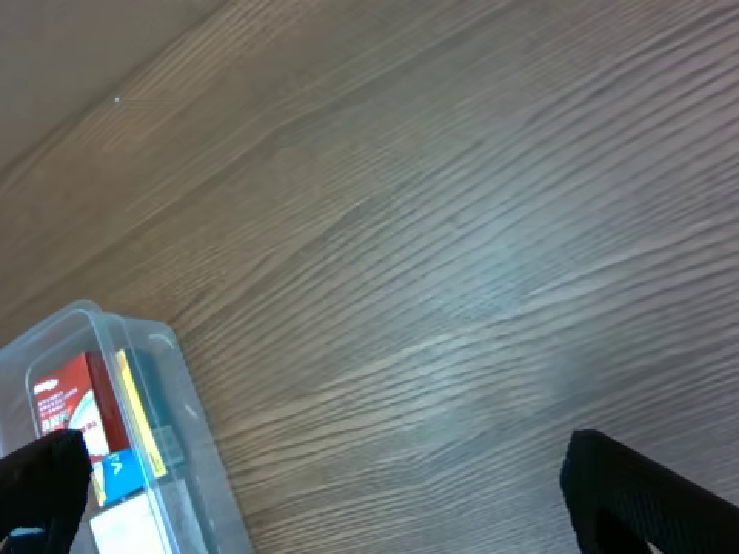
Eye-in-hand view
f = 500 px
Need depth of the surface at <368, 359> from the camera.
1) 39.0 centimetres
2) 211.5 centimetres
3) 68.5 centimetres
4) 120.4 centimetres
1

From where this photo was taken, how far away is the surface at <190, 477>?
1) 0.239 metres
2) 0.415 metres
2

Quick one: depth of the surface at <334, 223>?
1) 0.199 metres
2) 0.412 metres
2

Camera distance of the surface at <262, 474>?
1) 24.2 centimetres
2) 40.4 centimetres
2

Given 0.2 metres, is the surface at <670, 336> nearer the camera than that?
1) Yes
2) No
2

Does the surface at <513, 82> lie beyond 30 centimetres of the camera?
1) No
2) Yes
2

